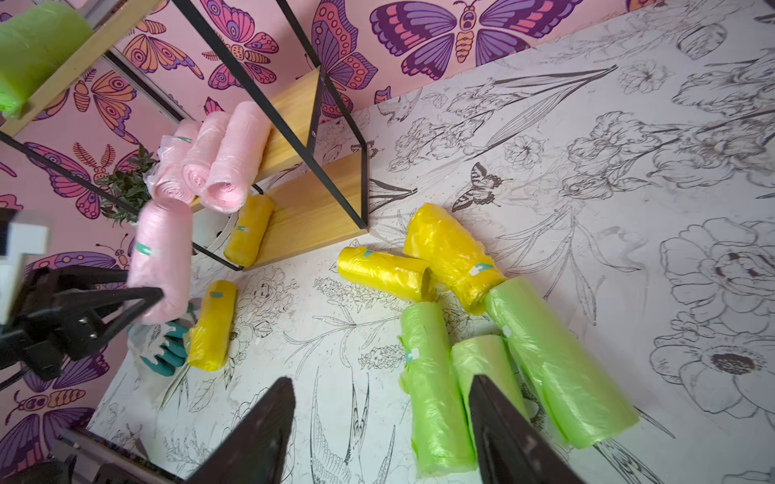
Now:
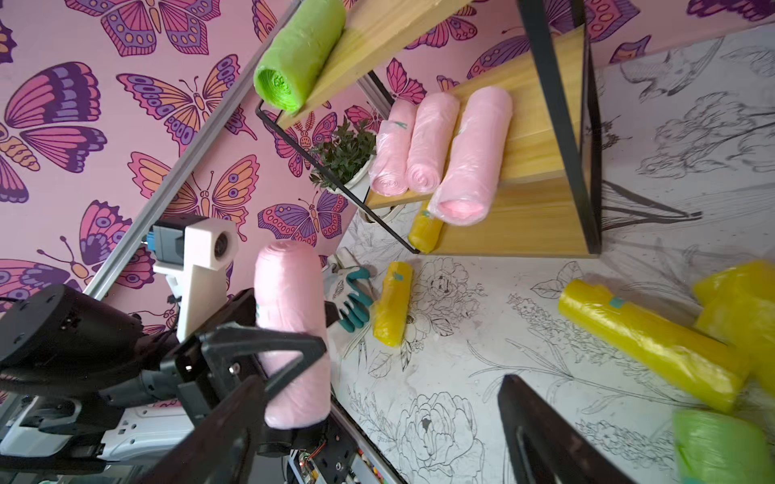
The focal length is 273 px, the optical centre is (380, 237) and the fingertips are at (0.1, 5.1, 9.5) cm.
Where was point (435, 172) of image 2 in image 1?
[207, 171]
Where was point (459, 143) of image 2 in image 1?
[221, 143]
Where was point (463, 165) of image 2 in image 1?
[220, 158]
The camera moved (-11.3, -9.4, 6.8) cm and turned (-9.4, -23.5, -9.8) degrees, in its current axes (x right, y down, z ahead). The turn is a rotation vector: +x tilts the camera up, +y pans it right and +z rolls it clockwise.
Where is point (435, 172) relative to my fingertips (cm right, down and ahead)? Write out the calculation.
Same point in image 1: (207, 171)
Lens distortion: small
Without the rotation = (207, 171) rotated by (9.4, 23.5, 9.8) degrees = (347, 117)
Parallax in x = 347 - 435 = -88 px
Pixels from centre = 347 - 380 = -33 px
Depth = (focal length * move right - pixels from centre * move ahead) / parallax = (273 * (-11.3) - (-33) * 6.8) / (-88) = (-3084.9 - (-224.4)) / (-88) = -2860.5 / (-88) = 32.5 cm
Right of the camera ≈ 6.6 cm
Down from the camera ≈ -7.2 cm
From the fingertips = (right, down, depth) - fingertips = (6.6, -7.2, 32.5) - (0.1, 5.1, 9.5) = (6.5, -12.3, 23.0) cm
Between the fingers? no
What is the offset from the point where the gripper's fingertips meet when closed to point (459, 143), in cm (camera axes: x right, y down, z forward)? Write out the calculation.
Same point in image 1: (221, 143)
Lens distortion: small
Without the rotation = (221, 143) rotated by (9.4, 23.5, 9.8) degrees = (361, 89)
Parallax in x = 361 - 459 = -98 px
Pixels from centre = 361 - 380 = -19 px
Depth = (focal length * move right - pixels from centre * move ahead) / parallax = (273 * (-11.3) - (-19) * 6.8) / (-98) = (-3084.9 - (-129.2)) / (-98) = -2955.7 / (-98) = 30.2 cm
Right of the camera ≈ 8.7 cm
Down from the camera ≈ -9.7 cm
From the fingertips = (right, down, depth) - fingertips = (8.7, -9.7, 30.2) - (0.1, 5.1, 9.5) = (8.6, -14.8, 20.7) cm
Between the fingers? no
